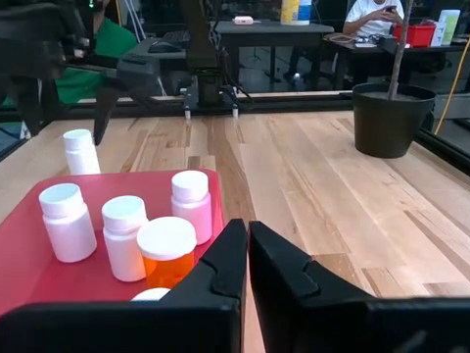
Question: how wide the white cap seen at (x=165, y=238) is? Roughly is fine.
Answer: about 44 millimeters

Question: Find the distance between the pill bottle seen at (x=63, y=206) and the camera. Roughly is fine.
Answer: about 288 millimeters

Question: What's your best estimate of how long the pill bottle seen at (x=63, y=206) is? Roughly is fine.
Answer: about 78 millimeters

